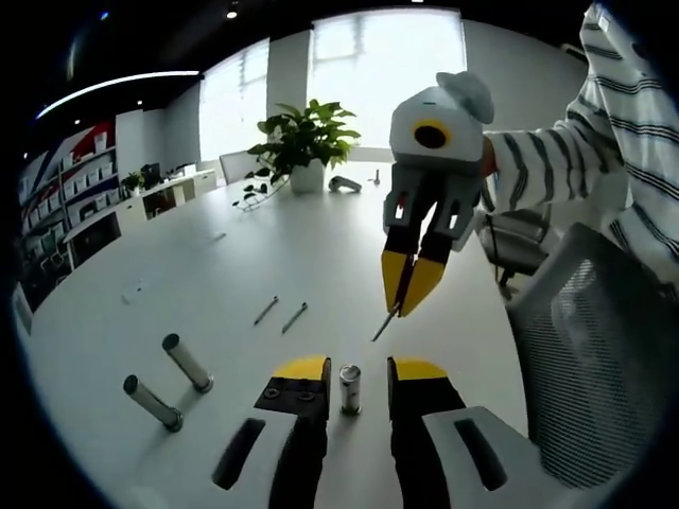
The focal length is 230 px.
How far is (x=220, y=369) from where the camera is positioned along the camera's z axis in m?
0.179

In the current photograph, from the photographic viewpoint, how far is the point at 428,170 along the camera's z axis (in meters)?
0.177

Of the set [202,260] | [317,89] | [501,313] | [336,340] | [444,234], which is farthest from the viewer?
[317,89]

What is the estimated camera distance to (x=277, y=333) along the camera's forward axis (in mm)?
231

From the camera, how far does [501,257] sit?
3.345 feet

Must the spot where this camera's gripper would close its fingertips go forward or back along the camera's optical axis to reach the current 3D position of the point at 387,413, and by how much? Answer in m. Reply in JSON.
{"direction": "forward", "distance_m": 0.040}

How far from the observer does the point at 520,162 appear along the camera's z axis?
189 mm

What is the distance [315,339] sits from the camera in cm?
22.6

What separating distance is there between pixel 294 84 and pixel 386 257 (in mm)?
2856

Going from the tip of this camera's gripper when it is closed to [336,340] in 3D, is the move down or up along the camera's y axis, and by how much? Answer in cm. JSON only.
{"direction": "down", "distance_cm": 2.7}

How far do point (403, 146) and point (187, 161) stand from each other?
4.779 m

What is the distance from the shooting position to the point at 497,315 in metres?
0.251

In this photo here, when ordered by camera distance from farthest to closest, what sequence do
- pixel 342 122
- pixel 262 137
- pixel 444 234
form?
pixel 262 137, pixel 342 122, pixel 444 234

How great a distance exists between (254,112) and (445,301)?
3358 mm

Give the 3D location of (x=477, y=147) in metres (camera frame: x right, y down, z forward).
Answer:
(0.093, -0.085, 0.138)

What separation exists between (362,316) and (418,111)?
21.7 centimetres

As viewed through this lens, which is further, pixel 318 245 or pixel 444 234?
pixel 318 245

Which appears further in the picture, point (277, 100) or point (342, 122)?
point (277, 100)

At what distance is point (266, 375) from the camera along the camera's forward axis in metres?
0.182

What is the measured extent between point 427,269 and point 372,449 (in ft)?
0.478

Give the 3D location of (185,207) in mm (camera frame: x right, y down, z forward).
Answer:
(-732, -227, 745)

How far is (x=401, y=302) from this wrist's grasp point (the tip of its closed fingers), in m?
0.065

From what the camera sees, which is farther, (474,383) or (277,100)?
(277,100)

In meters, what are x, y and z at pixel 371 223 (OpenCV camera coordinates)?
(0.038, -0.086, 0.520)

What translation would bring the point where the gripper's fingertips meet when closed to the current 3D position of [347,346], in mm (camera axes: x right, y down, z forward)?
(-12, 31, 105)

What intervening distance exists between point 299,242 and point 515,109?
2.513 meters

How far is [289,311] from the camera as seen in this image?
26.3 centimetres
